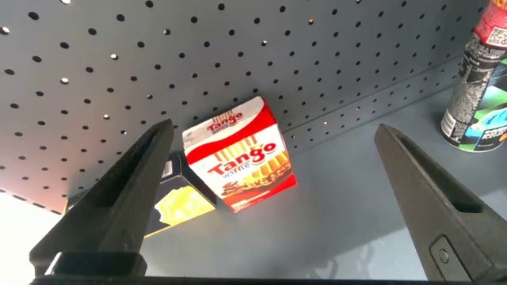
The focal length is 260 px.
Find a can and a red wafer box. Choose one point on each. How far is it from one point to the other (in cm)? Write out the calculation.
Can: at (474, 121), depth ≈ 28.6 cm
Red wafer box: at (236, 153), depth ≈ 27.2 cm
Difference in the image plane ≈ 26.7 cm
Depth difference = 28.6 - 27.2 = 1.4 cm
Straight-line distance = sqrt(difference in the image plane^2 + depth difference^2) = sqrt(26.7^2 + 1.4^2) = 26.7 cm
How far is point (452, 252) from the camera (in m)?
0.078
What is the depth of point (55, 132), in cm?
25.6
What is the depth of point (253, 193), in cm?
34.2
